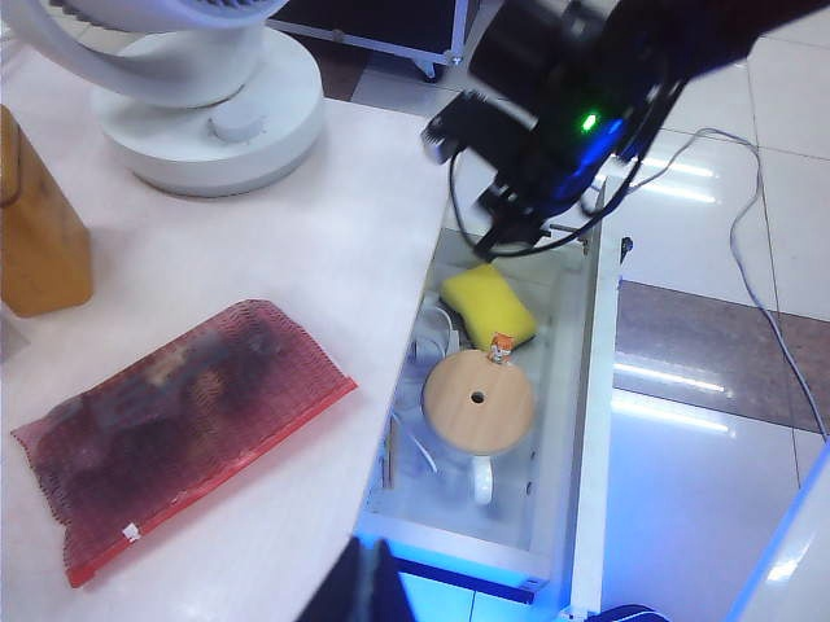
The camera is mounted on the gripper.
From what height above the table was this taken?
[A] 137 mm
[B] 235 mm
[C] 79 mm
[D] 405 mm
[D] 405 mm
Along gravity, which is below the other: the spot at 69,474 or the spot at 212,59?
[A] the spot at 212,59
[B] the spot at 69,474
[B] the spot at 69,474
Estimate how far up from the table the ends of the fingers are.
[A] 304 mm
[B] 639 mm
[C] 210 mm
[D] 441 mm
[A] 304 mm
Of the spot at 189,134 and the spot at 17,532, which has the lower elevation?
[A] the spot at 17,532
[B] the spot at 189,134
[A] the spot at 17,532
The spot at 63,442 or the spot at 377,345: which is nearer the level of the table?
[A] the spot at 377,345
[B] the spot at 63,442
[A] the spot at 377,345
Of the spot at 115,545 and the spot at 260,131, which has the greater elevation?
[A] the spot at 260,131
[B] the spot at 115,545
[A] the spot at 260,131
